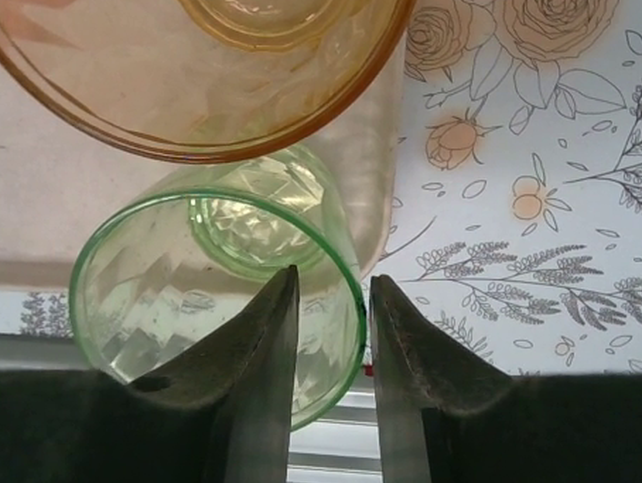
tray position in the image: column 13, row 210
